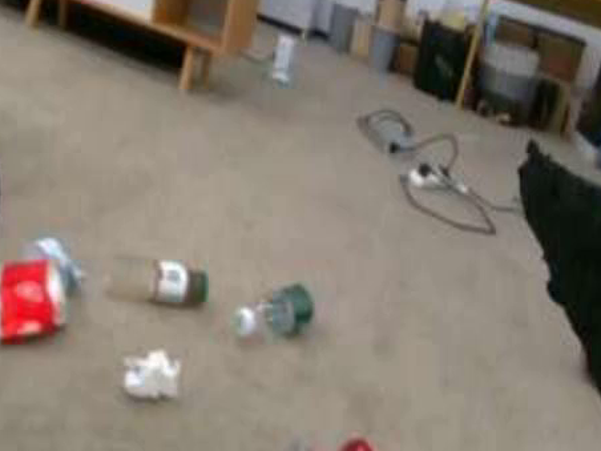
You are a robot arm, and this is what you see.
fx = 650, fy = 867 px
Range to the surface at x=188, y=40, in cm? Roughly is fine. 222 cm
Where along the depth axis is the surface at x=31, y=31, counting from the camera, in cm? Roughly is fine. 235 cm
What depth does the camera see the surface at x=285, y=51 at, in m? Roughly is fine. 2.99 m
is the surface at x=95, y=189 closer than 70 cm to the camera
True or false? false
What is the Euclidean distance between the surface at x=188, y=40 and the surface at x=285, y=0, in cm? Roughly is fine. 295 cm
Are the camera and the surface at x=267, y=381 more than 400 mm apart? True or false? true
